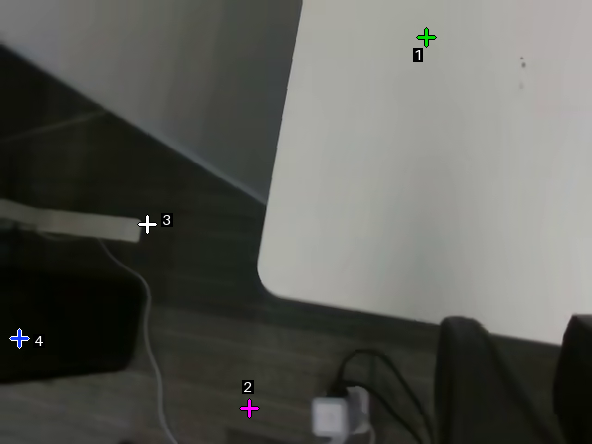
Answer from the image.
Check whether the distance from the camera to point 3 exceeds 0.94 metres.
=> yes
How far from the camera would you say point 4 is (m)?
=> approximately 1.23 metres
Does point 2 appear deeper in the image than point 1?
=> yes
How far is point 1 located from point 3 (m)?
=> approximately 1.26 metres
